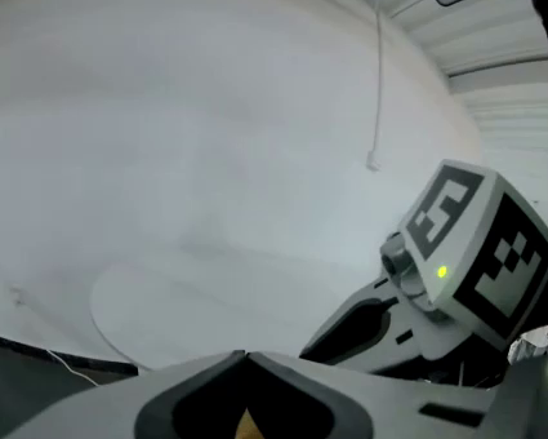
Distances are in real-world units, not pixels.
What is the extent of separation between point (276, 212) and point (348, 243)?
54.3 centimetres

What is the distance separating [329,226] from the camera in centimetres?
115.9

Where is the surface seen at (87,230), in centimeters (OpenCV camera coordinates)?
(-83.4, 1.0, 65.2)

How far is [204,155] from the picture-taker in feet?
2.85

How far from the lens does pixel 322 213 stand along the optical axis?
113.8 cm

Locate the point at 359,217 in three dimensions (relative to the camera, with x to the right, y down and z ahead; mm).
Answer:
(554, -24, 1251)

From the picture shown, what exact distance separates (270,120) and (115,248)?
0.98m

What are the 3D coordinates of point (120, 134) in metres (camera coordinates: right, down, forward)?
(-0.666, -0.414, 0.712)

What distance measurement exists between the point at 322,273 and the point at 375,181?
73.1 cm

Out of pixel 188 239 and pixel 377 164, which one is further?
pixel 377 164

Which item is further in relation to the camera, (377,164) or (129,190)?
(377,164)

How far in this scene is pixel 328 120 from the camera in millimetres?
1143

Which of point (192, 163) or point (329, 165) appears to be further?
point (329, 165)

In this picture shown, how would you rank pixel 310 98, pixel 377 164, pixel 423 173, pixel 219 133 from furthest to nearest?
pixel 423 173
pixel 377 164
pixel 310 98
pixel 219 133

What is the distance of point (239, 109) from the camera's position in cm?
93.3

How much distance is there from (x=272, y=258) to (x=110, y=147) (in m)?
0.95

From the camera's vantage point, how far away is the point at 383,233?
1354 mm

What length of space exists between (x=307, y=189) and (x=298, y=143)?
25.0cm

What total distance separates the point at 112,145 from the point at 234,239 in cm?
72.1

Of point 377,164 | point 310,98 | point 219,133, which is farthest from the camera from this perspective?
point 377,164

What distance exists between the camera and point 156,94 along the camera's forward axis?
772 mm

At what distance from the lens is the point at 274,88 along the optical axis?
1.01 meters

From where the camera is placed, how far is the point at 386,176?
1.34 meters
